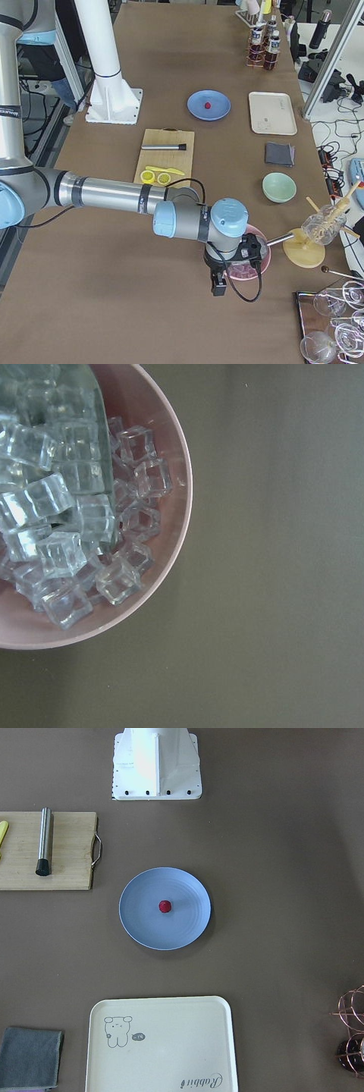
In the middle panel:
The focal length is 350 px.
Input: Say the depth of the surface at (231, 516). Answer in metres. Leave out the unit.
Output: 0.318
Input: i need the depth for the pink ice bowl located at (145, 586)
Answer in metres. Leave out the unit.
Output: 0.234
Input: please estimate depth for the surface at (141, 500)
Answer in metres. Leave out the unit.
Output: 0.263
